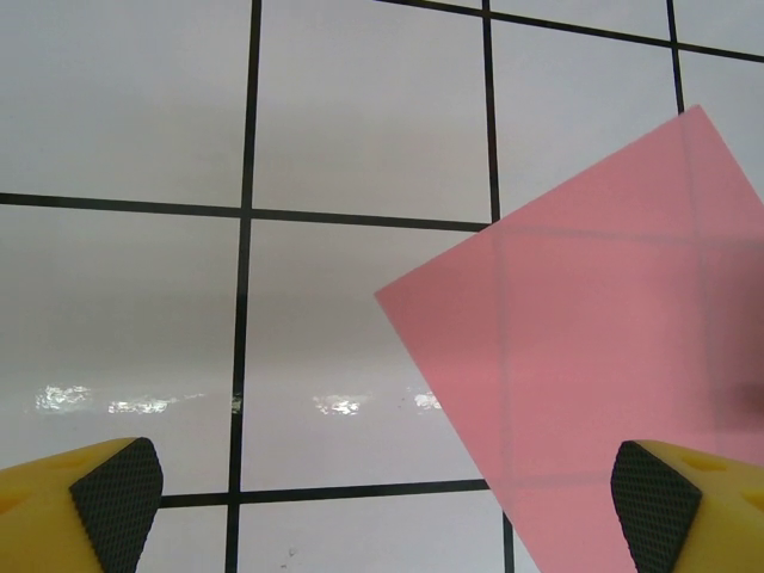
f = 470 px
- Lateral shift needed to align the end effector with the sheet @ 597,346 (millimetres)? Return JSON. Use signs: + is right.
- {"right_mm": 89}
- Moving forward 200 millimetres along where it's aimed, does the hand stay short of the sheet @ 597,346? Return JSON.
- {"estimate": false}
